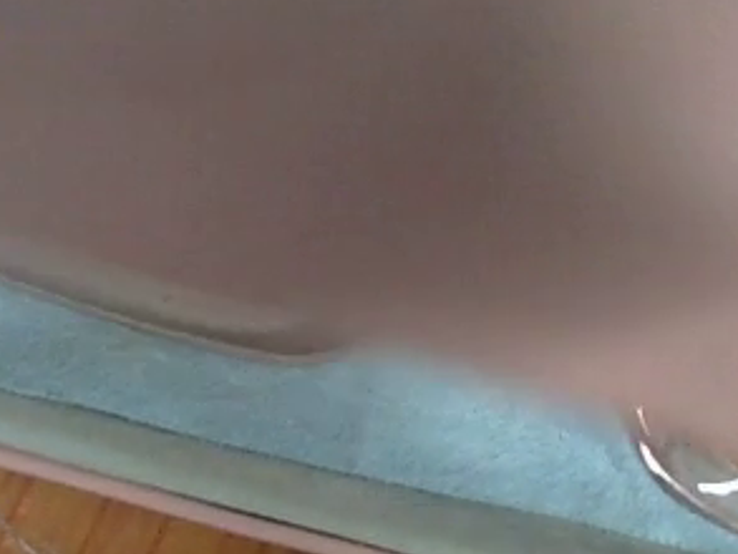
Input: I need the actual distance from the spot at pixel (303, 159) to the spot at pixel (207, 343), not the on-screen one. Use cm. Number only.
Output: 1.9
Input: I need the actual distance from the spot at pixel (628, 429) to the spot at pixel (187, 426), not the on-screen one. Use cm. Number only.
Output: 4.0
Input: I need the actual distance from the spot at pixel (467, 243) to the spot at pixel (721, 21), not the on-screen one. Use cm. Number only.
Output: 3.2
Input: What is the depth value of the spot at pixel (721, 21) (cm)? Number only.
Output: 9.1
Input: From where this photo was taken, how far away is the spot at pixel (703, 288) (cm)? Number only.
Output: 8.9
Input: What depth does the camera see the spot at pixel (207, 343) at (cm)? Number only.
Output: 8.9
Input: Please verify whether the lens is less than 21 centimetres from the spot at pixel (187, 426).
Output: yes
